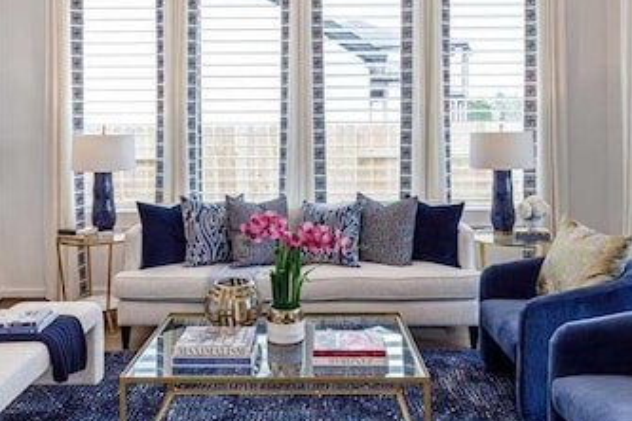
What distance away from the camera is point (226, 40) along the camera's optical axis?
5744 mm

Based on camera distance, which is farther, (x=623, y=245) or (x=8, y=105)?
(x=8, y=105)

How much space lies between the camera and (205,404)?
3559 mm

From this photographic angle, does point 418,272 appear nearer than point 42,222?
Yes

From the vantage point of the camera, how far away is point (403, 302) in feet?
15.0

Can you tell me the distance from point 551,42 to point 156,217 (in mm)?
3277

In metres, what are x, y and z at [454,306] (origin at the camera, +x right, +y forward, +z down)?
(0.87, 4.59, 0.60)

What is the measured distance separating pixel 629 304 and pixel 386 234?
186 centimetres

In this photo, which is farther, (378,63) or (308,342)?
(378,63)

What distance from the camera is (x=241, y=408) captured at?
11.6 ft

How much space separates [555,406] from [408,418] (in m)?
0.67

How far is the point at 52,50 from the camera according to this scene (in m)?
5.65

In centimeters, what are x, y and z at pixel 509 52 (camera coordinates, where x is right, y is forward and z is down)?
(152, 578, -124)

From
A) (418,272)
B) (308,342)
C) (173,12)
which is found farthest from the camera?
(173,12)

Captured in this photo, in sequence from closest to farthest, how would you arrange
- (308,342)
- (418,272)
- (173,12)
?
(308,342) < (418,272) < (173,12)

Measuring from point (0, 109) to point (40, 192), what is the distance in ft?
2.41

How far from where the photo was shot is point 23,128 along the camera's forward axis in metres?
5.84

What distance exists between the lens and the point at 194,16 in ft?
18.7

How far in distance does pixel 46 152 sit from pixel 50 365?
291 cm

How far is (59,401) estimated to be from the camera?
3652 mm

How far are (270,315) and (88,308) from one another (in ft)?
3.62

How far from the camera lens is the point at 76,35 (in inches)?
225

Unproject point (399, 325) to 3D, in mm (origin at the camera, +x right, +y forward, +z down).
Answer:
(400, 3519, 552)
